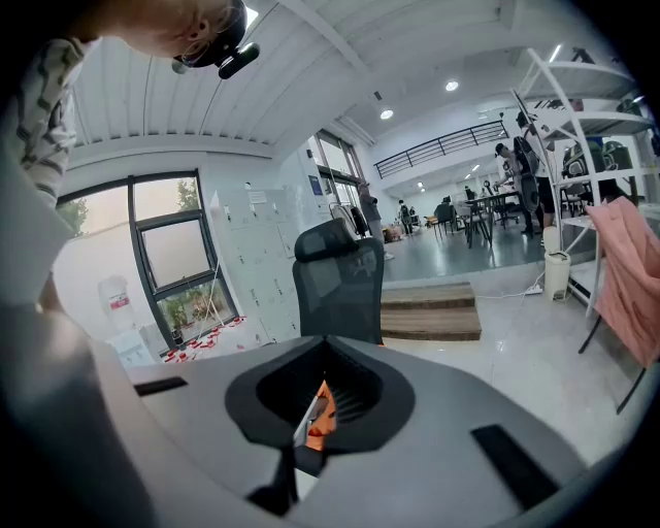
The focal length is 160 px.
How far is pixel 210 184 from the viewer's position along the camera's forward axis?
1.631m

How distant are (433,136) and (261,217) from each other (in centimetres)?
552.3

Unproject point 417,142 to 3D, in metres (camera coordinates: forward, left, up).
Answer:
(3.824, -2.779, 3.736)

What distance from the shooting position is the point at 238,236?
1.430 m

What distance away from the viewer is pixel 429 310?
4.306ft

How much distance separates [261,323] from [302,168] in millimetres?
2922

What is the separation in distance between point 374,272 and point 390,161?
5.445 m

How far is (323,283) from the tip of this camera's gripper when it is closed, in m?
0.650

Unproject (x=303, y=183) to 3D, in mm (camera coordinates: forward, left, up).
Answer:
(2871, 499, 1546)

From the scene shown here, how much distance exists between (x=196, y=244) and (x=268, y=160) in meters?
1.796

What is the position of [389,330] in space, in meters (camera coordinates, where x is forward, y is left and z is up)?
(1.280, -0.541, -0.623)

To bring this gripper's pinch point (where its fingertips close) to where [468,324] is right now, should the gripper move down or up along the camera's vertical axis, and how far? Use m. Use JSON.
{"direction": "down", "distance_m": 0.447}

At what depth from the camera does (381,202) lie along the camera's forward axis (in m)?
4.925

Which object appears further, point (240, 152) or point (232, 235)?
point (240, 152)

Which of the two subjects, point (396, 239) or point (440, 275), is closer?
point (440, 275)

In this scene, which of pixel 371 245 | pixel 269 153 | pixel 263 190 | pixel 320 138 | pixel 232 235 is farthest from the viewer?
pixel 320 138

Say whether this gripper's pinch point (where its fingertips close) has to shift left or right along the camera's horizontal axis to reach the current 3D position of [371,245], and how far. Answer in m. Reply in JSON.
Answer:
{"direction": "right", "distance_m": 0.185}

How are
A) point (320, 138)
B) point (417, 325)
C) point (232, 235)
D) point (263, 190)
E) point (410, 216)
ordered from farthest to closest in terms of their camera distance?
point (410, 216)
point (320, 138)
point (263, 190)
point (232, 235)
point (417, 325)

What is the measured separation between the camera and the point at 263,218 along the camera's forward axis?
65.29 inches

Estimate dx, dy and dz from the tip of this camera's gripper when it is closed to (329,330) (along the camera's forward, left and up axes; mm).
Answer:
(605, -9, -280)

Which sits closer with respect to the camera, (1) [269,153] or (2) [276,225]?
(2) [276,225]

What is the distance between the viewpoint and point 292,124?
187.6 centimetres

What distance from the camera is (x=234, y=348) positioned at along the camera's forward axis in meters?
1.335

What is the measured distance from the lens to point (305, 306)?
2.623 feet

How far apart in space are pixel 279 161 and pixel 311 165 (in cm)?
91.7

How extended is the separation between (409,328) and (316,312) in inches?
36.85

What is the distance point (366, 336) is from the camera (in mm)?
607
